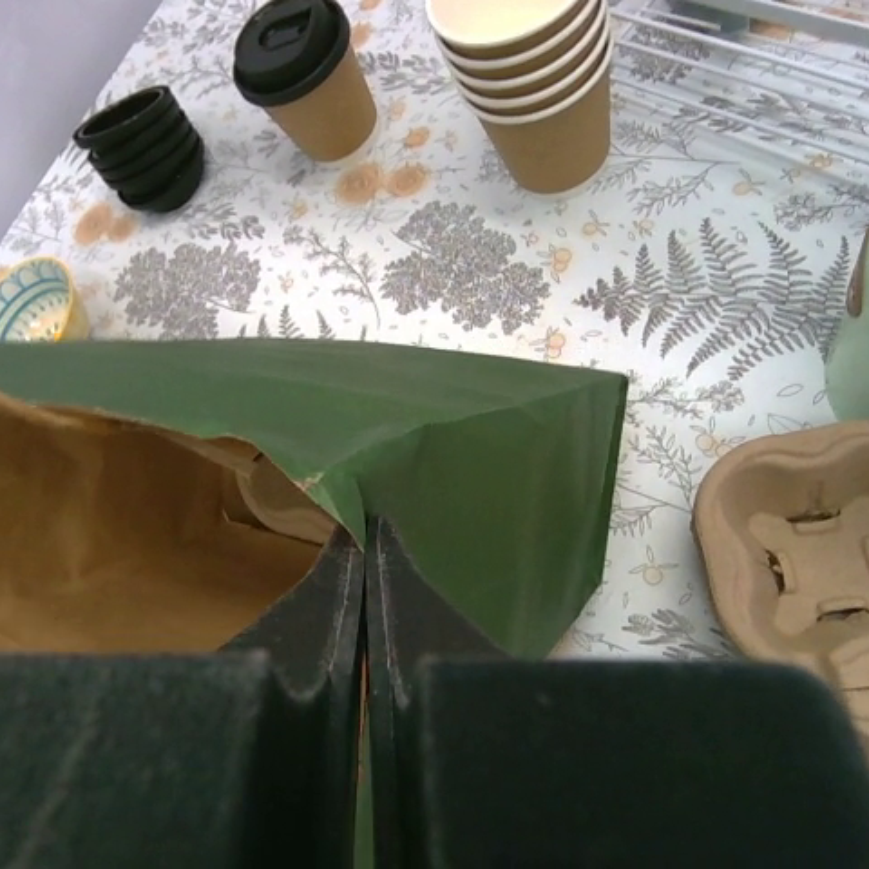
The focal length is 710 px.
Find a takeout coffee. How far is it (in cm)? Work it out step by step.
Position in the image: (297, 71)
Endpoints: (246, 99), (357, 63)
Size in pixels = √((357 − 246)² + (99 − 63)²) = 117 px
Physical size ≈ 8.0 cm
Distance = focal length × physical size ÷ size in pixels = 710 × 8.0 ÷ 117 = 48.5 cm
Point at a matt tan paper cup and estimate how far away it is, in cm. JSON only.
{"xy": [551, 149], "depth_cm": 41.2}
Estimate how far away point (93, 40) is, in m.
0.746
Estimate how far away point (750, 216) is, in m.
0.409
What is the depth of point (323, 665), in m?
0.074
